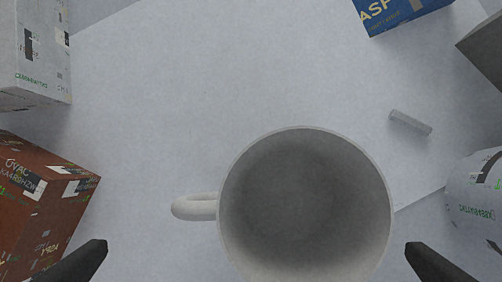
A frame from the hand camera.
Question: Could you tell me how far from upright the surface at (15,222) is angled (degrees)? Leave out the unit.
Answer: 90

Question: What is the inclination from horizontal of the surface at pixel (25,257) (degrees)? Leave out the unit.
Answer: 90

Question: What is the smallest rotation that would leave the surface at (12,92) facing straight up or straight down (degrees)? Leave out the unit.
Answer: 90

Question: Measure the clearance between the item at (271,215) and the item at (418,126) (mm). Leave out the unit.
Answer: 60

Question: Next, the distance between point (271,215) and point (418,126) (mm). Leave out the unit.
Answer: 123

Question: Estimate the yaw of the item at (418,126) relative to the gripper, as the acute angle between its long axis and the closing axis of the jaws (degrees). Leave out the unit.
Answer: 27

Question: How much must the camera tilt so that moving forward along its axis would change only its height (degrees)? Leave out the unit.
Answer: 6

